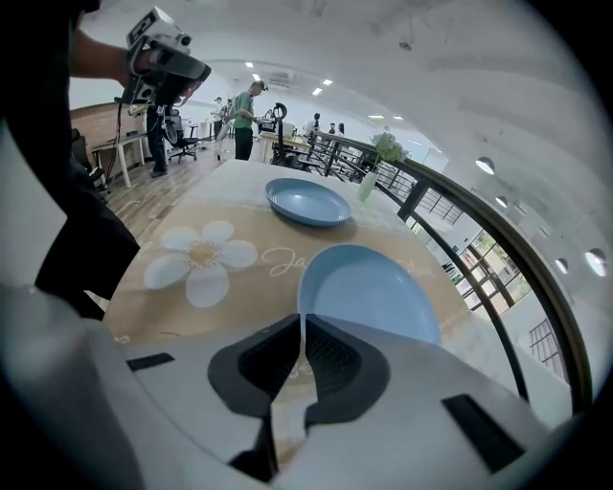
Question: How far is the cloth @ (205, 258) from where the picture was taken?
Answer: 19.9 cm, roughly.

Question: The spot at (193, 331) — depth?
Answer: 12.5 cm.

Question: For this photo, is the spot at (201, 272) or the spot at (370, 174) closer to the camera?
Answer: the spot at (201, 272)

Question: Which is farther from the spot the photo was taken from, the spot at (396, 250) or the spot at (385, 282)?
Answer: The spot at (396, 250) is deeper.

Question: quick check: the spot at (220, 270) or the spot at (288, 176) closer to cam?
Answer: That would be the spot at (220, 270).

Question: How far is the spot at (396, 250) located from the cloth @ (205, 258)?
Answer: Close to 45.2 cm.

Question: how far is it the spot at (370, 174) to the spot at (385, 282)
Answer: About 47.8 cm.

Question: Measure the straight-line distance from the spot at (201, 272) to the spot at (220, 270).
Answer: Best guess: 2.8 cm.

